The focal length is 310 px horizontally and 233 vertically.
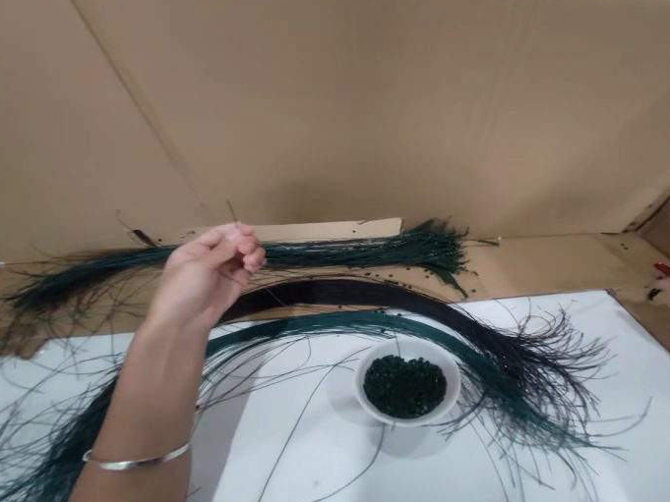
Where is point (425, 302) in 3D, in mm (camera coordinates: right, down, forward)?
(137, 105, 459)

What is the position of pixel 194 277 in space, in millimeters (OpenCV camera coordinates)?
(-110, 29, 287)

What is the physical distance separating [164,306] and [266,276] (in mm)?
262

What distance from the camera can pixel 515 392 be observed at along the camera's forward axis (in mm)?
342

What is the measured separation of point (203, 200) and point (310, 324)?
27.6 centimetres

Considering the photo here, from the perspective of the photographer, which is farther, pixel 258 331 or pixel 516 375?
pixel 258 331

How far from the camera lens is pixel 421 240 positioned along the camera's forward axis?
512 millimetres

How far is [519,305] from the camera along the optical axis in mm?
444

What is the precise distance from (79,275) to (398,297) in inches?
19.16

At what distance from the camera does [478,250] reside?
1.778 feet

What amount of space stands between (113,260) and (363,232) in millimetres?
400

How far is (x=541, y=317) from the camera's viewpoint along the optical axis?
0.424 metres

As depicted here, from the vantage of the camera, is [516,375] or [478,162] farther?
[478,162]

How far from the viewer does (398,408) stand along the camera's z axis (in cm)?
33.6

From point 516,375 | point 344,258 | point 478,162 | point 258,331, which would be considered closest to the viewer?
point 516,375

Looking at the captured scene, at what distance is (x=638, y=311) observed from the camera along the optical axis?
41.1 cm

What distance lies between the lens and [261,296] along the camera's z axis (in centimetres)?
50.8

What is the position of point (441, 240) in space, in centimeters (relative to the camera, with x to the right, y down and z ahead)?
(18.2, -2.4, 50.8)

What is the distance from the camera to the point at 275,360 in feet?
1.393

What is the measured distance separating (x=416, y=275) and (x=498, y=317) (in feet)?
0.508

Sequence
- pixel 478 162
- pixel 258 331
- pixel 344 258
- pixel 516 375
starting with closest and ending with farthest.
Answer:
pixel 516 375 < pixel 478 162 < pixel 258 331 < pixel 344 258

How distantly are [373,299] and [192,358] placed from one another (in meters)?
0.254
